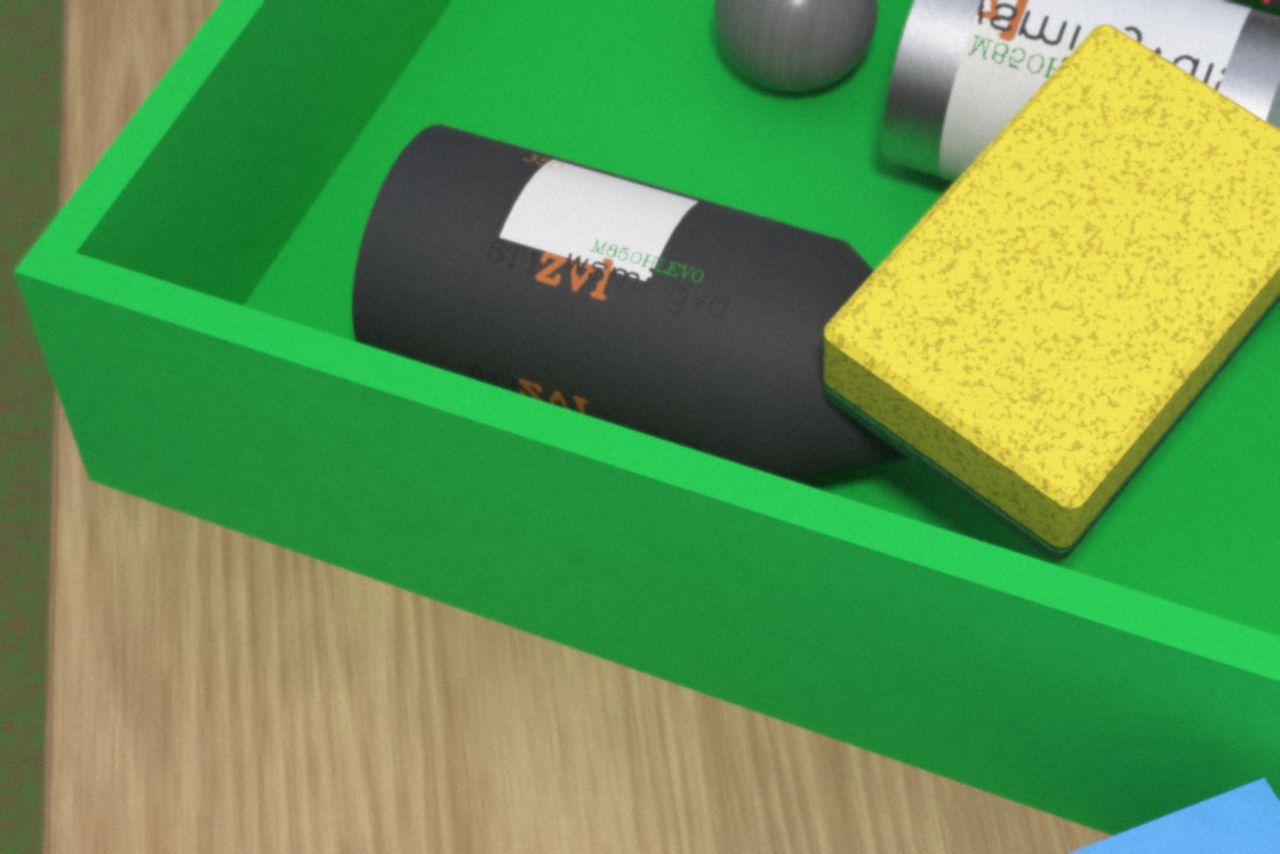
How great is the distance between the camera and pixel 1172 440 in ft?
1.855

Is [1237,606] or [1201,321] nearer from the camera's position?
[1201,321]

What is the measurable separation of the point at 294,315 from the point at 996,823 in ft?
0.706

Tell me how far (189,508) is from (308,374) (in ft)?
0.267

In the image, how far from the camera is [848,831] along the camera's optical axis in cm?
50.9

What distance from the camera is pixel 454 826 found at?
0.513 meters

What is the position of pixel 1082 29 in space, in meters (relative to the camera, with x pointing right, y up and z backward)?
(0.104, 0.093, -0.565)

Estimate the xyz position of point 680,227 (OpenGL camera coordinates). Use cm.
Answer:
(0.9, 4.4, -53.2)

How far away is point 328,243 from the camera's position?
613 mm

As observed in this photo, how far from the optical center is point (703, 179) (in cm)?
62.2

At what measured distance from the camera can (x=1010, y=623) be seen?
18.20 inches

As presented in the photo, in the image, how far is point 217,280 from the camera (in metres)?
0.583

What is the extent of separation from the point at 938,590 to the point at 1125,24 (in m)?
0.171

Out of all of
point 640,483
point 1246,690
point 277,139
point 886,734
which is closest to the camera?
point 1246,690

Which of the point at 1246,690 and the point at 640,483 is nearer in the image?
the point at 1246,690

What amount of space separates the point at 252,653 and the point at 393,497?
0.175 feet

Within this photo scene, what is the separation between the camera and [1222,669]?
446 millimetres
